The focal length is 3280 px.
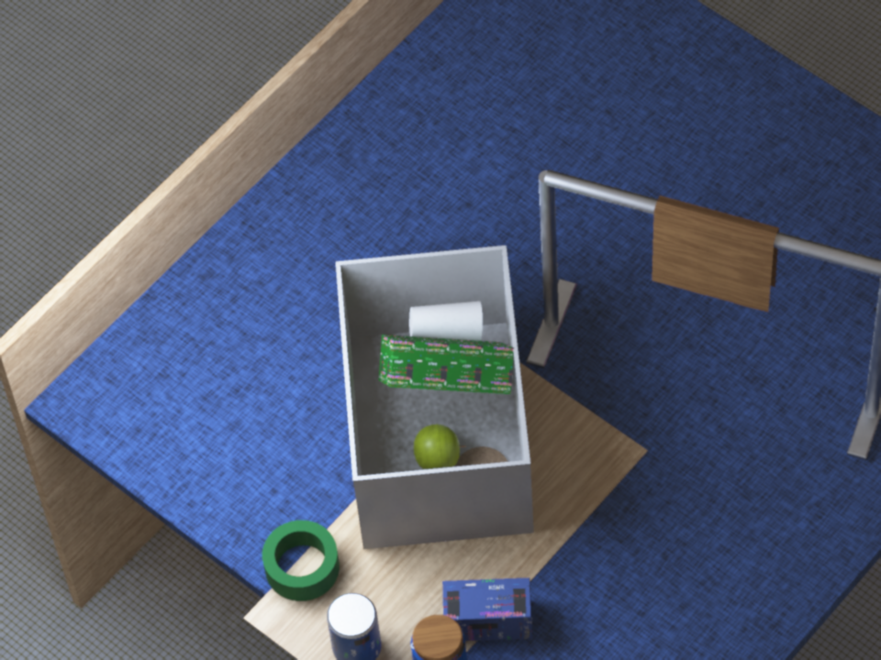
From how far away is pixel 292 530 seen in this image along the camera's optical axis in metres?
4.939

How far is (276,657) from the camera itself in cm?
564.8

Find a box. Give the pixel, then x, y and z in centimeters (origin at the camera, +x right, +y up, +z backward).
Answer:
(446, 364), at (0.9, -5.1, -486.7)

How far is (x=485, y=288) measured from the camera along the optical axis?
5068 millimetres

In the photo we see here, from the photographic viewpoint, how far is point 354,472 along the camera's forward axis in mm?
4789

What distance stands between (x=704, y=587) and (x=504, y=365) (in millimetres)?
450

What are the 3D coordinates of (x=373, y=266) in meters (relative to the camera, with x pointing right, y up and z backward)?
(-0.101, 0.097, -4.987)

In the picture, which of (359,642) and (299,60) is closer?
(359,642)

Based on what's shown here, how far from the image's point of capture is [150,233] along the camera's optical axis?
5134 millimetres

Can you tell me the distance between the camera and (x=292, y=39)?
6.325 m

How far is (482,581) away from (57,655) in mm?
1111

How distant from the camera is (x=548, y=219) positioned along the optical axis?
4877mm

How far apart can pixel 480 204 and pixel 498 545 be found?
2.034ft

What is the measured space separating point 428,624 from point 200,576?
1.058 metres

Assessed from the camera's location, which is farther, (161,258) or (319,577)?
(161,258)

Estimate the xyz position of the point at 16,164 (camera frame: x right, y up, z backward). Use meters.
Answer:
(-0.804, 0.314, -6.206)

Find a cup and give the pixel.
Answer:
(447, 321)

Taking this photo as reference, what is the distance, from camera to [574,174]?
5.306 meters
